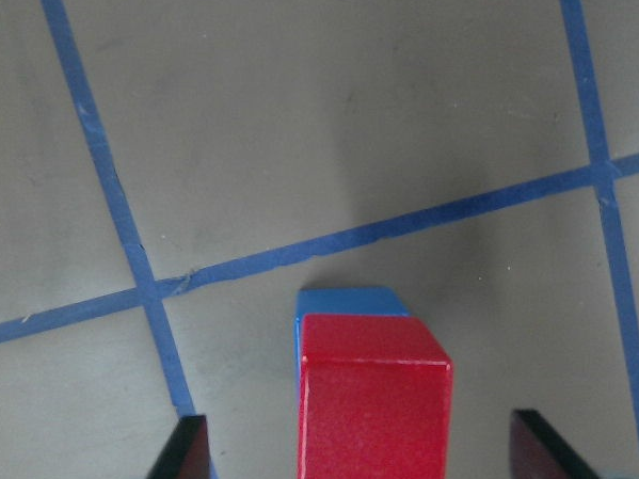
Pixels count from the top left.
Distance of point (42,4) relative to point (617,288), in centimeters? about 31.4 centimeters
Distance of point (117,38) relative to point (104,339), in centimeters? about 14.8 centimeters
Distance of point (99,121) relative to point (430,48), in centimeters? about 16.2 centimeters
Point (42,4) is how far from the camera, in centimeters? about 23.1 centimeters
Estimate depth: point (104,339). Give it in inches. about 10.0 inches
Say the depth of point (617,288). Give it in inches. about 10.0 inches
